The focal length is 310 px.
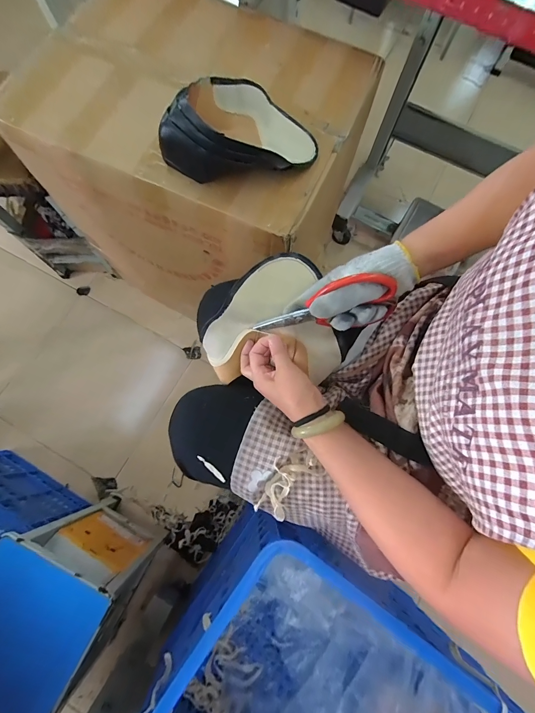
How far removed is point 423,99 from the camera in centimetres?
180.1

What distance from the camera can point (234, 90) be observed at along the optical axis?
51.5 cm

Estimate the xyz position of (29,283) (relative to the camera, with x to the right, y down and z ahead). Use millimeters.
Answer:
(-900, -275, 1166)

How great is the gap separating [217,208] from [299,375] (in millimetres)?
342

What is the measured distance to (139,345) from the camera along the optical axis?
1063 millimetres

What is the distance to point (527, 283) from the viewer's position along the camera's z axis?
20.4 centimetres

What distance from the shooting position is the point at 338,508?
1.275ft

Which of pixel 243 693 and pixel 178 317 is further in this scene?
pixel 178 317

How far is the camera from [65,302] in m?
1.123

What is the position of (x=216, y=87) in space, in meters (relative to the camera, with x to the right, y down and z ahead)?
(-0.084, -0.443, 0.510)

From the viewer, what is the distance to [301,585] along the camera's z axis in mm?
662

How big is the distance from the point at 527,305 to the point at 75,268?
4.370 ft

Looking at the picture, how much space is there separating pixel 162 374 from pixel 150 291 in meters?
0.303

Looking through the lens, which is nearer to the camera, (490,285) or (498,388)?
(498,388)

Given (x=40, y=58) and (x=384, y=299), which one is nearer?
(x=384, y=299)

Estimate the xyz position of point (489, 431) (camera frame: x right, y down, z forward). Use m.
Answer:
(0.148, 0.050, 0.207)

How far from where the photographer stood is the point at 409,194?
4.116 ft

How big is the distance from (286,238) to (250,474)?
383mm

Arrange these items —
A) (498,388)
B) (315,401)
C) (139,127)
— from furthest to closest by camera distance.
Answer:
(139,127) → (315,401) → (498,388)

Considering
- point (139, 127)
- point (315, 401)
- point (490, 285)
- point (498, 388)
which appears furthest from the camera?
point (139, 127)

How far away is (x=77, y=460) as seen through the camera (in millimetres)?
967

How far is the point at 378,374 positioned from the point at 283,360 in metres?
0.141

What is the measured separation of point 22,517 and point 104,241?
71.1 centimetres
